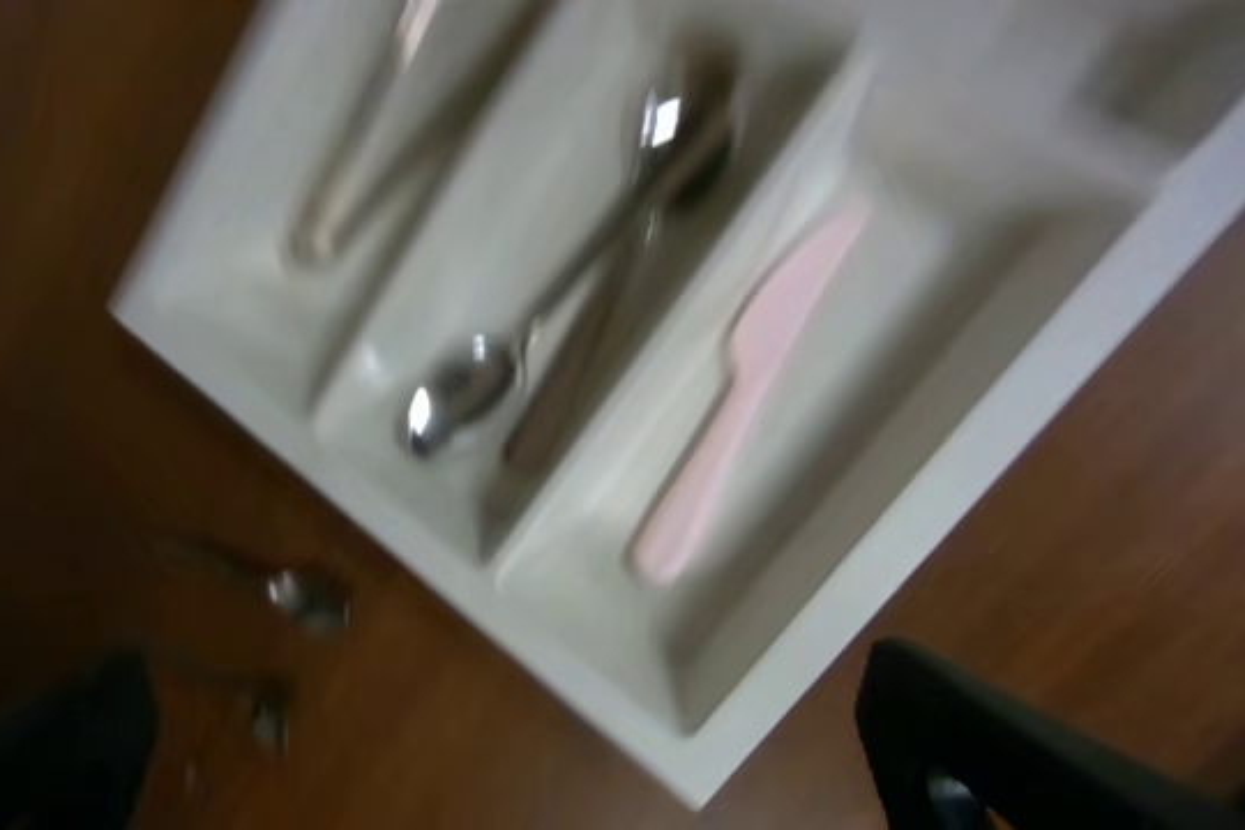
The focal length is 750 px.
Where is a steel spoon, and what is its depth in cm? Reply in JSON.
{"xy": [685, 127], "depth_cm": 30.8}
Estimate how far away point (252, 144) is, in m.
0.332
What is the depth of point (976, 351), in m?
0.265
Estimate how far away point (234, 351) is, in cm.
33.4
